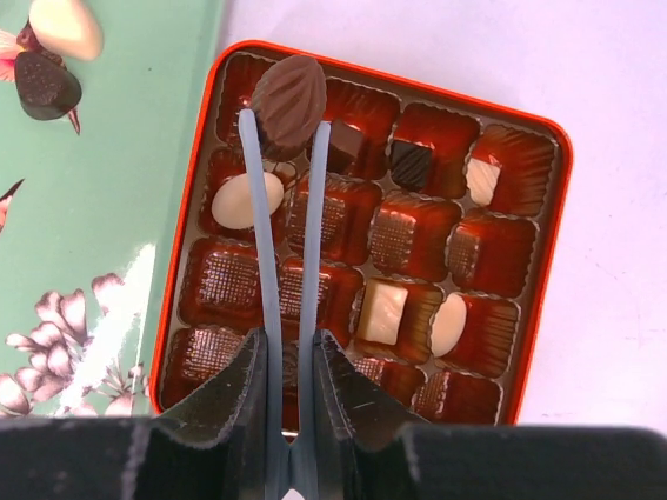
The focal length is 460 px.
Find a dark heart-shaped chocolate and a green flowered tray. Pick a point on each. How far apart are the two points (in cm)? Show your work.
Dark heart-shaped chocolate: at (48, 88), depth ~ 22.6 cm
Green flowered tray: at (38, 297), depth ~ 24.7 cm
Difference in the image plane ~ 10.5 cm
Depth difference = 24.7 - 22.6 = 2.1 cm
Straight-line distance = sqrt(difference in the image plane**2 + depth difference**2) = sqrt(10.5**2 + 2.1**2) = 10.7 cm
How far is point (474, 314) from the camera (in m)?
0.266
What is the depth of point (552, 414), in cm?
30.0
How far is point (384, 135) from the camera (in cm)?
23.2
